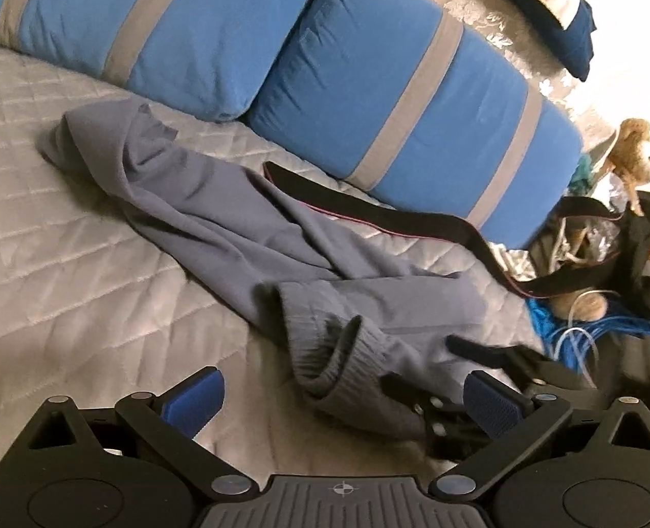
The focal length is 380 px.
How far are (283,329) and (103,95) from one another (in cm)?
38.9

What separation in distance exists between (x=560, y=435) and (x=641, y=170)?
1163 millimetres

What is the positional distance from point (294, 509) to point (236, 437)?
205 millimetres

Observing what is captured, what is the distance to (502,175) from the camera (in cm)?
61.2

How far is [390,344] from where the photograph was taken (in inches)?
12.04

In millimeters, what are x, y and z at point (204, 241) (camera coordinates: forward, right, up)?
(312, -102, 20)

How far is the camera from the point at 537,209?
2.186 ft

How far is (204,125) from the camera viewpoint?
1.559ft

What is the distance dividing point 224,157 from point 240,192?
10.6 centimetres

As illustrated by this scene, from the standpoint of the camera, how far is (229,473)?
0.07 m

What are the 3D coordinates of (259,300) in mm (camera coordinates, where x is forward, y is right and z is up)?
(318, -56, -30)

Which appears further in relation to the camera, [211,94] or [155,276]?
[211,94]

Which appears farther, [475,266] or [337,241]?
[475,266]

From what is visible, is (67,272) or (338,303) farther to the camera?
(338,303)

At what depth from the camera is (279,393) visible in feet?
0.92

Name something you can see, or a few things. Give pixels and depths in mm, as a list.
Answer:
- teddy bear (634,149): 789 mm
- quilted bedspread (39,257): 232 mm
- grey garment (253,231): 353 mm

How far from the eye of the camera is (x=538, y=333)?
0.63 metres

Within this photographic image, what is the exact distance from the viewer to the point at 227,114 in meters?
0.49
